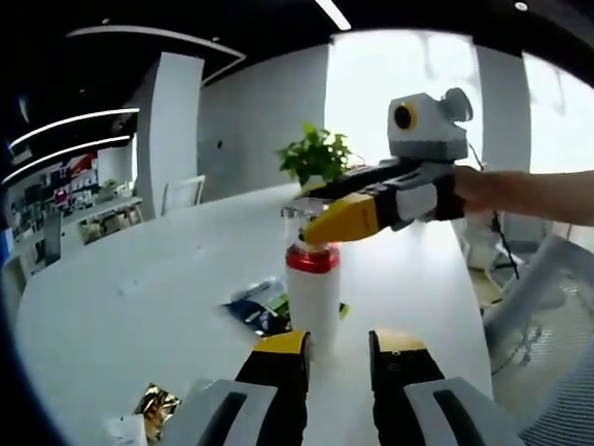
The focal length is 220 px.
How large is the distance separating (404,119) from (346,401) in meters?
0.26

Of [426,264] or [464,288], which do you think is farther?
[426,264]

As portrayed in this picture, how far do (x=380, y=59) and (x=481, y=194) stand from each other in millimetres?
2482

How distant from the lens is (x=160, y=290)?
0.33m

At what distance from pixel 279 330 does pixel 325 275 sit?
0.14 metres

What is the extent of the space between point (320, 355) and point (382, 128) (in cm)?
227.2

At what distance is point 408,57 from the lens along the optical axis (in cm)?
161.5

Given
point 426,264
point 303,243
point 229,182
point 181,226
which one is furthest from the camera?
point 229,182

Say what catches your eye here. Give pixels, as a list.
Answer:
- clear square cap [293, 224]
- white tabletop [135, 294]

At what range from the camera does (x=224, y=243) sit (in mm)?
542

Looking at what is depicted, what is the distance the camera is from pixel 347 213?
13.6 cm

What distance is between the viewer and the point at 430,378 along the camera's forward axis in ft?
0.17

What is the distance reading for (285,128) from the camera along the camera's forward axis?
243.7 cm

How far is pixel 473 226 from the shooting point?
151.7cm

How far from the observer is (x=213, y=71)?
103.70 inches

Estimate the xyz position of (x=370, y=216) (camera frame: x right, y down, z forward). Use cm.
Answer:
(4.7, -0.4, 13.7)

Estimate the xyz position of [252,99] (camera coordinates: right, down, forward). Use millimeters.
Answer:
(-635, -1618, 2513)

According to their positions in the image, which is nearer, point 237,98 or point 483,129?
point 483,129
